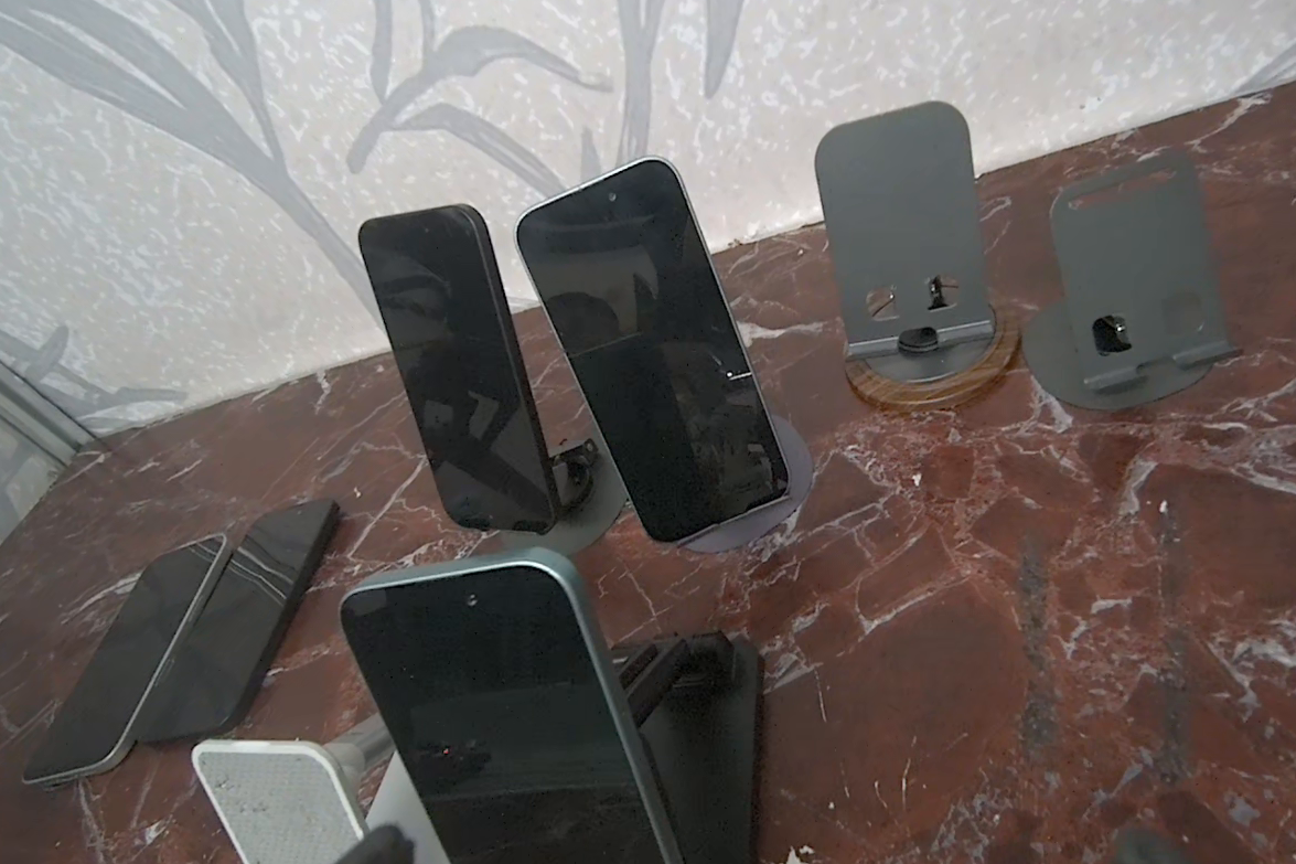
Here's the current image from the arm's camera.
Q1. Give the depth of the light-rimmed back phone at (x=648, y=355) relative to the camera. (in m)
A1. 0.314 m

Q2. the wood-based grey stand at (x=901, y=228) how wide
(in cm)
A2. 6.9 cm

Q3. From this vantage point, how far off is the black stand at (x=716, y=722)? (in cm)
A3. 29.8 cm

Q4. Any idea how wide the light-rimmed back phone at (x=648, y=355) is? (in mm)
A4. 70 mm

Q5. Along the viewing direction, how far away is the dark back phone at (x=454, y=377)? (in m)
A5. 0.351 m

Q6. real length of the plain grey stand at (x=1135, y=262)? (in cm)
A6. 10.2 cm

